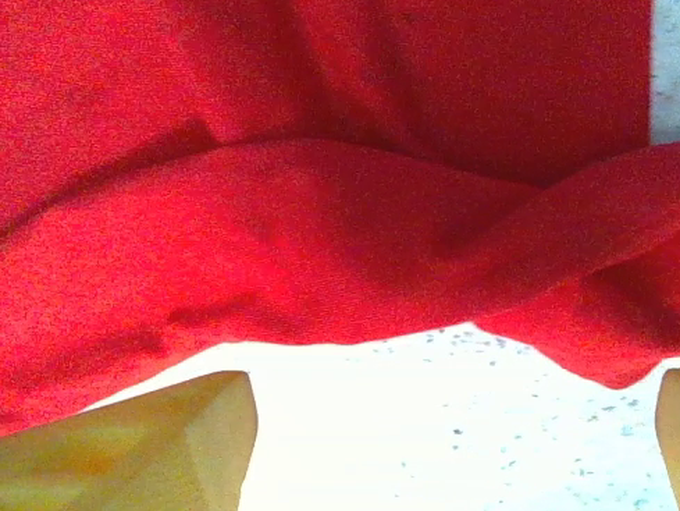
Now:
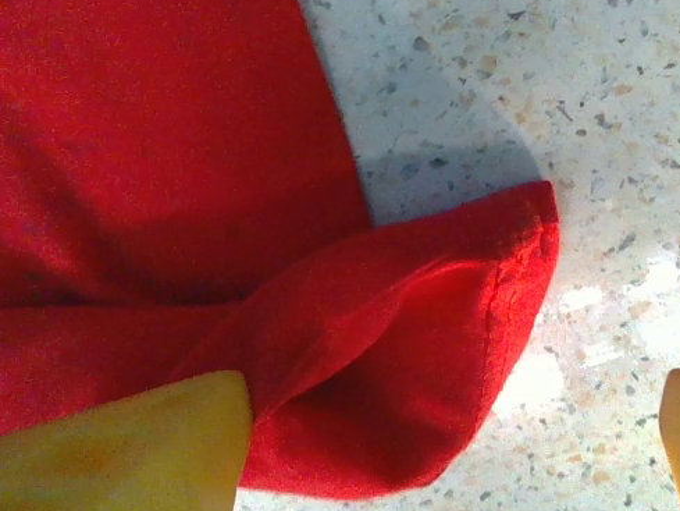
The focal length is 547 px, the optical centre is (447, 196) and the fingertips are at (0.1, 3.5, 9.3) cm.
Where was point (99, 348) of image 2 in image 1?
[418, 195]
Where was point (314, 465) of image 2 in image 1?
[596, 328]
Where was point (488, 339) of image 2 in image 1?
out of view
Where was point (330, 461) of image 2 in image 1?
[609, 327]
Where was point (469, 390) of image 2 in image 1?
out of view
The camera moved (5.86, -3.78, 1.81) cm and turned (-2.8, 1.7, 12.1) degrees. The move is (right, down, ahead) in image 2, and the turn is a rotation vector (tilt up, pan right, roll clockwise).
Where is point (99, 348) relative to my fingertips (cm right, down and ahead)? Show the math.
In image 1: (418, 195)
Lens distortion: small
Without the rotation = (418, 195) rotated by (2.8, -1.7, -12.1) degrees = (399, 176)
Parallax in x = 399 − 99 = 300 px
Pixels from centre = 399 − 447 = -48 px
Depth = (focal length × move right − pixels from centre × move ahead) ÷ parallax = (547 × 5.86 − (-48) × 1.81) ÷ 300 = (3205.42 − (-86.88)) ÷ 300 = 3292.3 ÷ 300 = 11.0 cm
Right of the camera = (x − centre x) × depth ÷ focal length = (99 − 447) × 11.0 ÷ 547 = -7.0 cm
Down from the camera = (y − centre y) × depth ÷ focal length = (348 − 196) × 11.0 ÷ 547 = 3.1 cm
From the fingertips = (right, down, depth) − fingertips = (-7.0, 3.1, 11.0) − (0.1, 3.5, 9.3) = (-7.1, -0.4, 1.7) cm
Would the fingertips close on that exact spot? no
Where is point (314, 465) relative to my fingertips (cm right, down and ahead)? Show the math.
In image 1: (596, 328)
Lens distortion: small
Without the rotation = (596, 328) rotated by (2.8, -1.7, -12.1) degrees = (599, 268)
Parallax in x = 599 − 314 = 285 px
Pixels from centre = 599 − 447 = 152 px
Depth = (focal length × move right − pixels from centre × move ahead) ÷ parallax = (547 × 5.86 − 152 × 1.81) ÷ 285 = (3205.42 − 275.12) ÷ 285 = 2930.3 ÷ 285 = 10.3 cm
Right of the camera = (x − centre x) × depth ÷ focal length = (314 − 447) × 10.3 ÷ 547 = -2.5 cm
Down from the camera = (y − centre y) × depth ÷ focal length = (465 − 196) × 10.3 ÷ 547 = 5.1 cm
From the fingertips = (right, down, depth) − fingertips = (-2.5, 5.1, 10.3) − (0.1, 3.5, 9.3) = (-2.6, 1.6, 1.0) cm
Would the fingertips close on that exact spot? no
